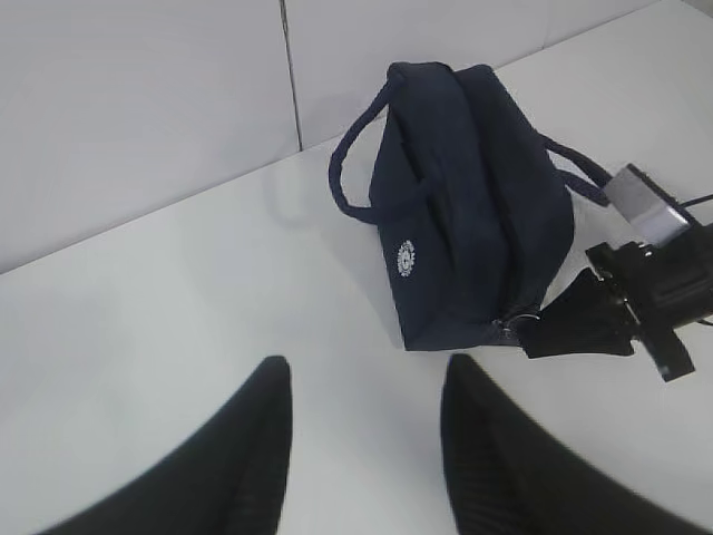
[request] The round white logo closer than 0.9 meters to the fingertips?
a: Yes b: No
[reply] a
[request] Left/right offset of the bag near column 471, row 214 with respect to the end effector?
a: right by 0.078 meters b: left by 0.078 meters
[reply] a
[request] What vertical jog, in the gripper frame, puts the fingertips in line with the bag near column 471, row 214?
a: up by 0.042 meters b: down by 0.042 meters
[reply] b
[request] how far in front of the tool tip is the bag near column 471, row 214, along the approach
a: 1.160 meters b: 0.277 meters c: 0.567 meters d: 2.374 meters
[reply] b
